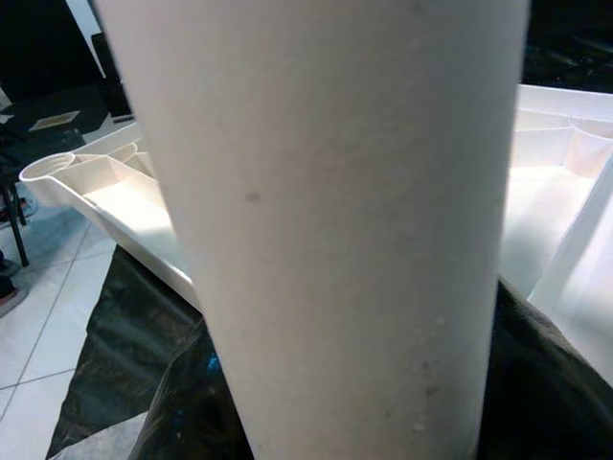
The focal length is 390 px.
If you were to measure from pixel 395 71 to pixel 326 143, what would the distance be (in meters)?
0.01

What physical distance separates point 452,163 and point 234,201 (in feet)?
0.09

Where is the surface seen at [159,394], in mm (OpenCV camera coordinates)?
(-24, 28, 63)

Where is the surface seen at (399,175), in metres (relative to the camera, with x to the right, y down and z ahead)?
(0.011, -0.006, 0.046)

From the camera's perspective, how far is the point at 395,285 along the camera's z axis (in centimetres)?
5.1

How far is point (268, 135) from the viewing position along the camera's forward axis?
0.04m

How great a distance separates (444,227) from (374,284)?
1.2 centimetres

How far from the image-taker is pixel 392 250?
0.05m

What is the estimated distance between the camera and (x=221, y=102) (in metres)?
0.04

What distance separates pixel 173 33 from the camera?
0.04 meters

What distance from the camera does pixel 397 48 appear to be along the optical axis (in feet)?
0.13

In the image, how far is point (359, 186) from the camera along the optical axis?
0.04 metres

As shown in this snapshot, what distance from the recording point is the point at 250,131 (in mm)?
44

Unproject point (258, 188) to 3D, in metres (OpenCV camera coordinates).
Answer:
(-0.006, -0.004, 0.046)

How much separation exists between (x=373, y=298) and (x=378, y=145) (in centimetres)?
2.0

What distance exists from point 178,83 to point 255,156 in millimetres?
13

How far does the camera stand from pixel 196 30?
0.04 m
